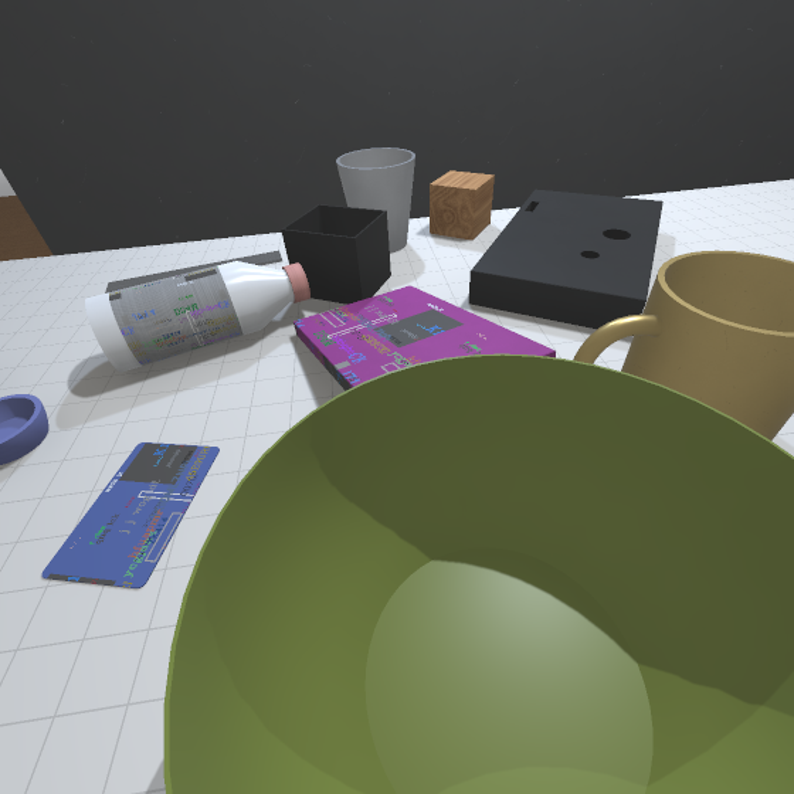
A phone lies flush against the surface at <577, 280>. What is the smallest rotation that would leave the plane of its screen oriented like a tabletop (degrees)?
0

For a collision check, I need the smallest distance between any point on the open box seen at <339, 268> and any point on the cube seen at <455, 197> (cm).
10.6

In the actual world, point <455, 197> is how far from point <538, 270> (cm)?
15.6

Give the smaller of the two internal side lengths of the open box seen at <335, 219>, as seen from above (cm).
5.8

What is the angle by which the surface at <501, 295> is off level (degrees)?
90

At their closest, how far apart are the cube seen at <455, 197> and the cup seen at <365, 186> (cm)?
2.4

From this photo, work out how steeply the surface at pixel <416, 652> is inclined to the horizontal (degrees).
0

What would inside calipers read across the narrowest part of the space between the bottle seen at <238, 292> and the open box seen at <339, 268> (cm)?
0.9

